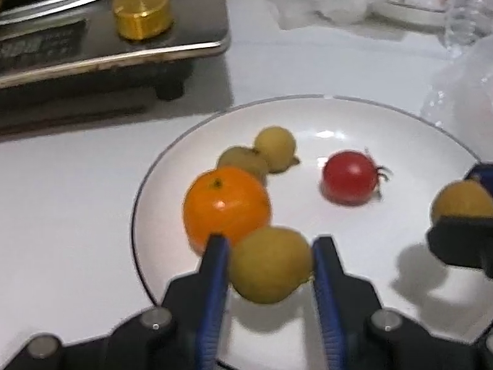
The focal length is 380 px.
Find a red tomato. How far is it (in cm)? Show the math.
Position in the image: (348, 178)
Edges: (321, 172), (380, 184)
Size in pixels = √((380 - 321)² + (184 - 172)²) = 60 px
Actual size ≈ 3.1 cm
Depth = focal length · actual size / size in pixels = 380 · 3.1 / 60 = 19.6 cm
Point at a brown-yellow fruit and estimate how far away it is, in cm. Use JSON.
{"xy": [271, 265], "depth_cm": 10.5}
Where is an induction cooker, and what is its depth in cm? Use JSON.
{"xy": [97, 51], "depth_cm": 22.6}
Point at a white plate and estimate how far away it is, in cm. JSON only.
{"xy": [401, 132], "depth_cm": 21.7}
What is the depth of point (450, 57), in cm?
37.9
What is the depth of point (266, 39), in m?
0.405
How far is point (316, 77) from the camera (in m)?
0.332
